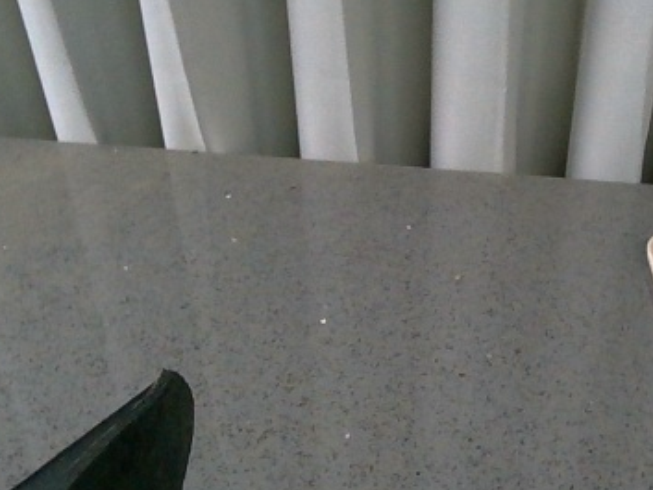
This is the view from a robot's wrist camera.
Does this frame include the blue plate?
Nope.
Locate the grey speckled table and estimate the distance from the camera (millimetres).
column 383, row 346, 477 mm
